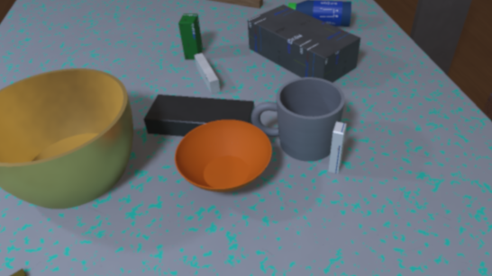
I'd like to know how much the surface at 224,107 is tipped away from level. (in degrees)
0°
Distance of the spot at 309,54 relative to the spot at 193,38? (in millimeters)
176 millimeters
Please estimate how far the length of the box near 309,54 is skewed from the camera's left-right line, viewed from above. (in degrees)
49°
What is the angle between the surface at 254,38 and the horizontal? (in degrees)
90°
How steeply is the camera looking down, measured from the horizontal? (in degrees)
43°
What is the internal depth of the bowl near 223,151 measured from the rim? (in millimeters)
31 millimeters
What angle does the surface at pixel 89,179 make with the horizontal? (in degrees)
78°
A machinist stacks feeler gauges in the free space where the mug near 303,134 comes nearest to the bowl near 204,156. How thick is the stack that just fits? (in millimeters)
6 millimeters
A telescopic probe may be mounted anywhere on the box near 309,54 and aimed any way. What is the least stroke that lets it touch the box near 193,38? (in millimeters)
73 millimeters
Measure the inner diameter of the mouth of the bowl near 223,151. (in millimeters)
95 millimeters
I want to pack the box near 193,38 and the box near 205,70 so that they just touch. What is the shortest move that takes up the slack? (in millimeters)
16 millimeters
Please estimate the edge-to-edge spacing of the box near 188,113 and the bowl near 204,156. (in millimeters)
10 millimeters
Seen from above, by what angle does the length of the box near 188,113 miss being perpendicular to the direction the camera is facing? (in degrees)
10°
